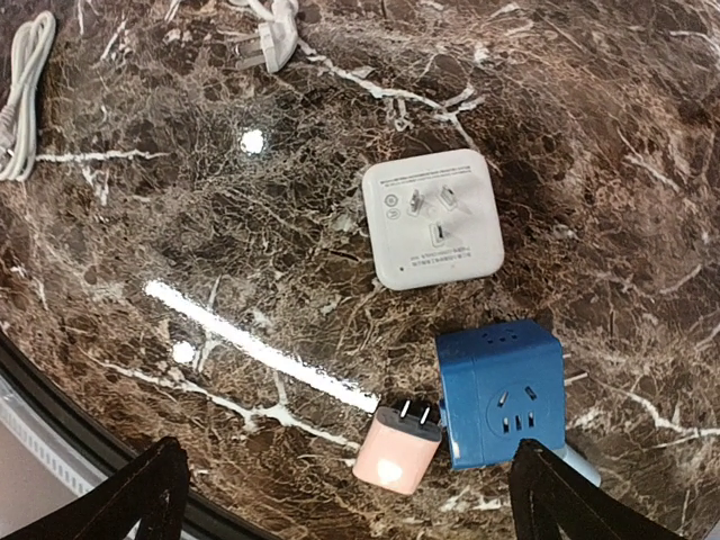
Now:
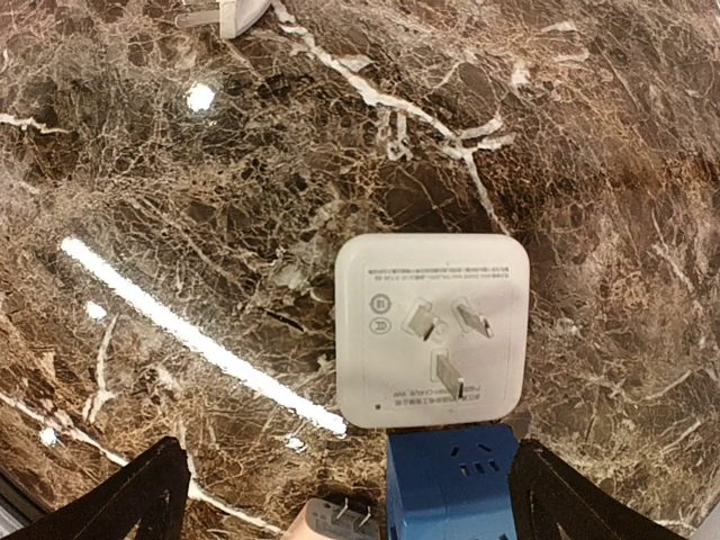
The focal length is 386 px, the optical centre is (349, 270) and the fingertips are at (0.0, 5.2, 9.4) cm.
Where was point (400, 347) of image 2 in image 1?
[409, 226]
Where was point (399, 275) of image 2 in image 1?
[400, 181]
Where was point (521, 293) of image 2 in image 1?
[483, 181]
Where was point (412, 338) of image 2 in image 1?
[415, 219]
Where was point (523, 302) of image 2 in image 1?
[486, 186]
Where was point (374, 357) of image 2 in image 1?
[393, 235]
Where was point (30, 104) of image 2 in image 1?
[133, 140]
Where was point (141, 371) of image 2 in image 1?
[240, 317]
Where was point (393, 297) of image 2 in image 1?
[398, 195]
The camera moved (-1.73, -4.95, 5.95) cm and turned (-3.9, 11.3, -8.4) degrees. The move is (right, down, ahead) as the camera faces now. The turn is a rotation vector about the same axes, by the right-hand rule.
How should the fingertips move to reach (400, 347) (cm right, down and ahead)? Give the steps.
Match in image 1: (409, 226)
Lens distortion: small
With the camera's turn undone = (409, 226) rotated by (3.9, -11.3, 8.4) degrees = (341, 204)
Disparity in y = 204 − 347 = -143 px
Pixels from centre = 204 − 270 = -66 px
Depth = (focal length × move down − pixels from centre × move ahead) / disparity = (386 × (-4.95) − (-66) × 5.95) / (-143) = (-1910.7 − (-392.7)) / (-143) = -1518 / (-143) = 10.6 cm
Right of the camera = (x − centre x) × depth / focal length = (400 − 349) × 10.6 / 386 = 1.4 cm
Down from the camera = (y − centre y) × depth / focal length = (347 − 270) × 10.6 / 386 = 2.1 cm
From the fingertips = (right, down, depth) − fingertips = (1.4, 2.1, 10.6) − (0.0, 5.2, 9.4) = (1.4, -3.1, 1.2) cm
Is that point where the fingertips would close? no
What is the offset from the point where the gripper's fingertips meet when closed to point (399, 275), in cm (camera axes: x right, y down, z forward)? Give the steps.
Match in image 1: (400, 181)
Lens distortion: small
With the camera's turn undone = (400, 181) rotated by (3.9, -11.3, 8.4) degrees = (339, 157)
Disparity in y = 157 − 275 = -118 px
Pixels from centre = 157 − 270 = -113 px
Depth = (focal length × move down − pixels from centre × move ahead) / disparity = (386 × (-4.95) − (-113) × 5.95) / (-118) = (-1910.7 − (-672.35)) / (-118) = -1238.35 / (-118) = 10.5 cm
Right of the camera = (x − centre x) × depth / focal length = (399 − 349) × 10.5 / 386 = 1.4 cm
Down from the camera = (y − centre y) × depth / focal length = (275 − 270) × 10.5 / 386 = 0.1 cm
From the fingertips = (right, down, depth) − fingertips = (1.4, 0.1, 10.5) − (0.0, 5.2, 9.4) = (1.4, -5.1, 1.1) cm
Is that point where the fingertips would close? no
